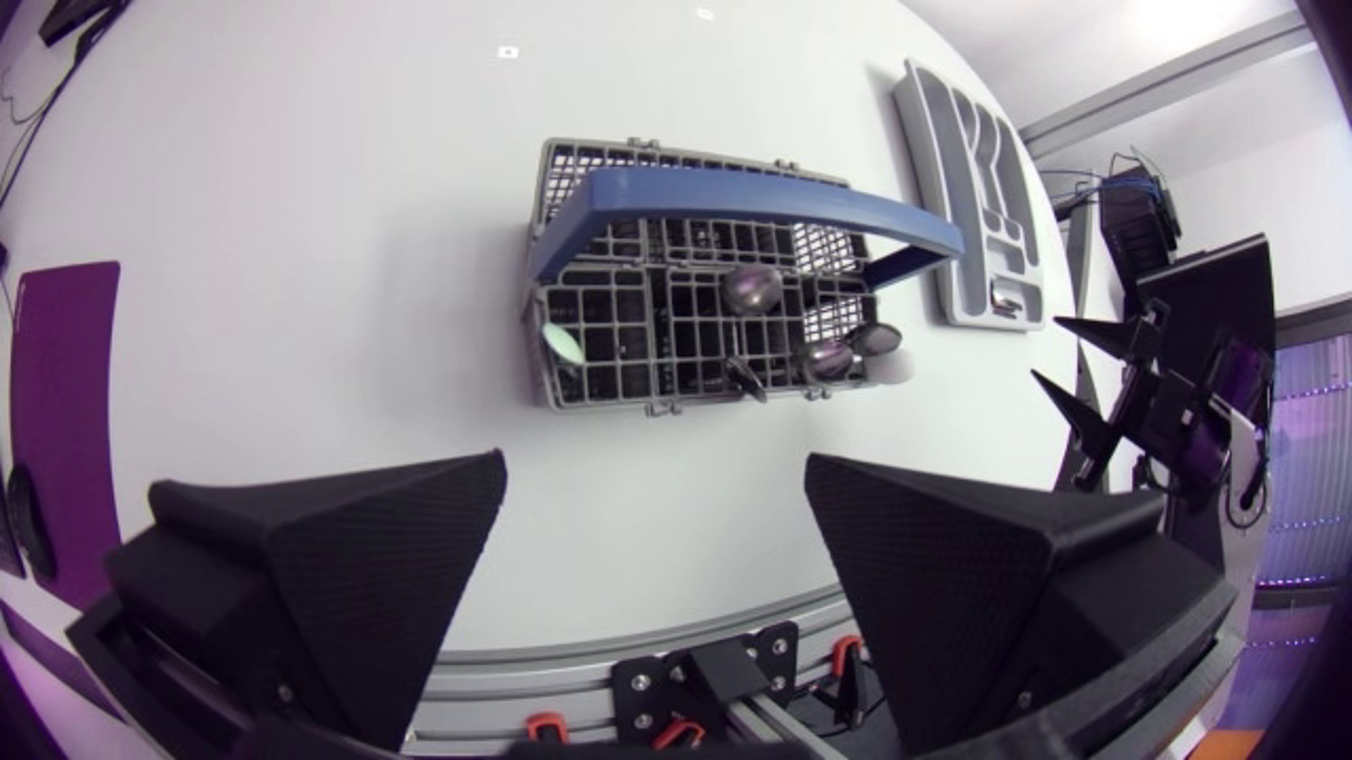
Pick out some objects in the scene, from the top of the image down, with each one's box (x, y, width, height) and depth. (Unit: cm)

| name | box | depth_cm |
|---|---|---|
| gray cutlery tray | [894, 61, 152, 270] | 50.7 |
| metal spoon | [722, 264, 62, 53] | 24.7 |
| metal spoon | [845, 323, 57, 34] | 27.6 |
| metal spoon | [801, 338, 55, 44] | 26.0 |
| metal spoon | [725, 355, 42, 48] | 25.9 |

